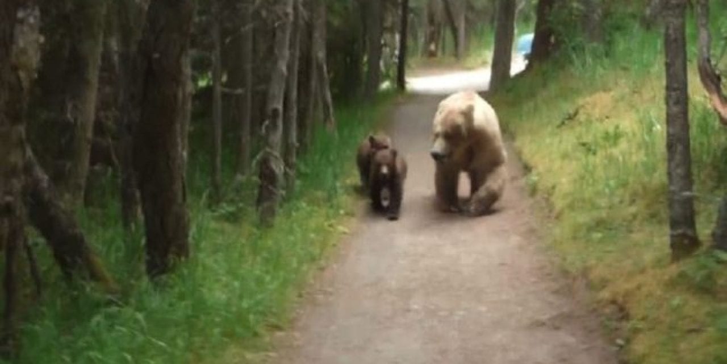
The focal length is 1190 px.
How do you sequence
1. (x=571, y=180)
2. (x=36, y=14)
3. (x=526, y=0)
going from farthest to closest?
(x=526, y=0) → (x=571, y=180) → (x=36, y=14)

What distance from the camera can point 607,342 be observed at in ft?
26.8

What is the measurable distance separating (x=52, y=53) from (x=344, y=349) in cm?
557

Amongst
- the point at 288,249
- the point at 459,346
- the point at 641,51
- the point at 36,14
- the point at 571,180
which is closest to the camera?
the point at 36,14

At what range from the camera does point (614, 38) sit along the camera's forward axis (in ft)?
67.6

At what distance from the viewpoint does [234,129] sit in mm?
18641

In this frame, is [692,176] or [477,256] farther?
[477,256]

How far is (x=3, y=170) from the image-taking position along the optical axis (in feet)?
21.4

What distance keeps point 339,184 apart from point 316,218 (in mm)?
2143

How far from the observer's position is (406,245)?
12086mm

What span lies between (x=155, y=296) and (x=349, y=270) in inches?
112

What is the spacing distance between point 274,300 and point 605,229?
3.27m

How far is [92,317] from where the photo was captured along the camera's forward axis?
8047mm

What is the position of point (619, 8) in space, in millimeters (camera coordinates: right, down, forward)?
(4645, -3143, 21625)

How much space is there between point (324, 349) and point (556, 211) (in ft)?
14.8

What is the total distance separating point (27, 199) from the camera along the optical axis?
7992 mm

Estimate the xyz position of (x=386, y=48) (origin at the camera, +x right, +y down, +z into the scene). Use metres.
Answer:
(0.65, -3.80, 33.94)

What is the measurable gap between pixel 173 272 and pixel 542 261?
353cm

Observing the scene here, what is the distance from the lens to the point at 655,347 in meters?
7.46

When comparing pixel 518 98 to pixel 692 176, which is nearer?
pixel 692 176

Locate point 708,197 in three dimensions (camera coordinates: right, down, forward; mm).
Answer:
(2666, 121, 9227)

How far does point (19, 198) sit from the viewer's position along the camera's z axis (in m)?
6.64

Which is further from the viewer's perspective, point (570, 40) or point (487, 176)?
point (570, 40)
